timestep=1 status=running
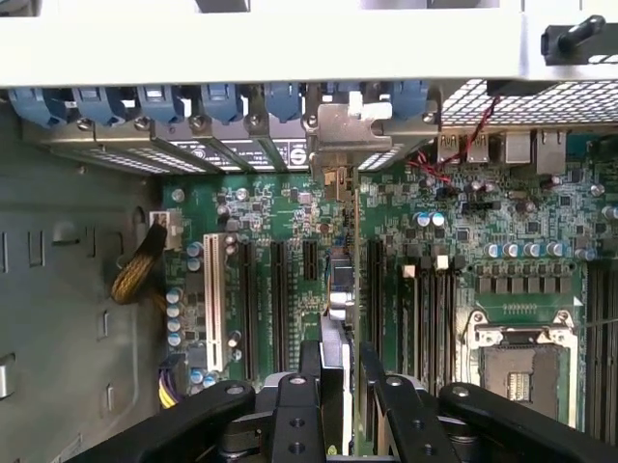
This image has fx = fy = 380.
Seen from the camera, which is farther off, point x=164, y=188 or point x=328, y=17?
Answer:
Point x=164, y=188.
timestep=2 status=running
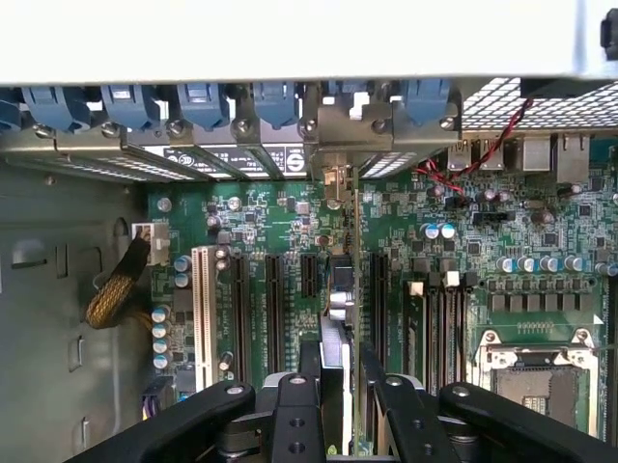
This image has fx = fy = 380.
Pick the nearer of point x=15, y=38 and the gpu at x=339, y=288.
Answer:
Point x=15, y=38.
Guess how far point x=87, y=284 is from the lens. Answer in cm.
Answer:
17.7 cm.
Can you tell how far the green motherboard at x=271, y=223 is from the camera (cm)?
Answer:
22.5 cm.
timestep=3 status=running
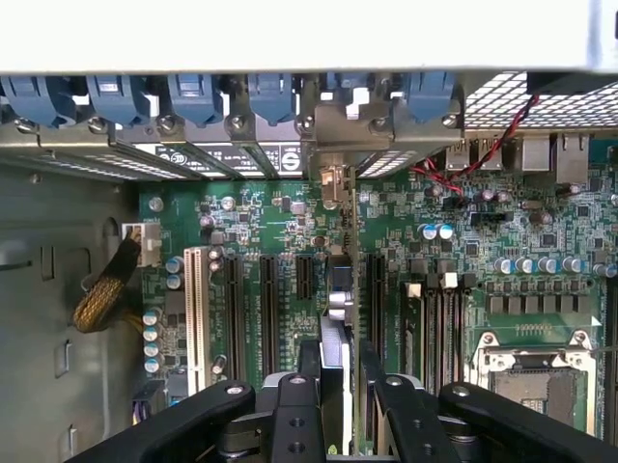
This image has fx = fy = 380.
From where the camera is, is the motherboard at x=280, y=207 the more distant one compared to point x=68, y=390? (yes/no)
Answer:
Yes.
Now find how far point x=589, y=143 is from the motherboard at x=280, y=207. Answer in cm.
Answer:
17.7 cm.
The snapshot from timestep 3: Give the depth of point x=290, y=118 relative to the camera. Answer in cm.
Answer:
10.3 cm.
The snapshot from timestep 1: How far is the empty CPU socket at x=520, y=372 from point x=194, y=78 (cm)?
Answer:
25.9 cm.
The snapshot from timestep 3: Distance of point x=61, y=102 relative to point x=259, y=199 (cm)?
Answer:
12.6 cm.
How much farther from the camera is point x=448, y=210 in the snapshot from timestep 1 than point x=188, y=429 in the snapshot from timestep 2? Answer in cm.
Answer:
15.9 cm.
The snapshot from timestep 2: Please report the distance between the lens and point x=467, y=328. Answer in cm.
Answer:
22.7 cm.
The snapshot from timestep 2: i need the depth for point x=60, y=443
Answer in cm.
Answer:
15.7 cm.
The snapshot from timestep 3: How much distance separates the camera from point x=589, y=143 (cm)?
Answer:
20.9 cm.
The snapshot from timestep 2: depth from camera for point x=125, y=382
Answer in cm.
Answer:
20.7 cm.
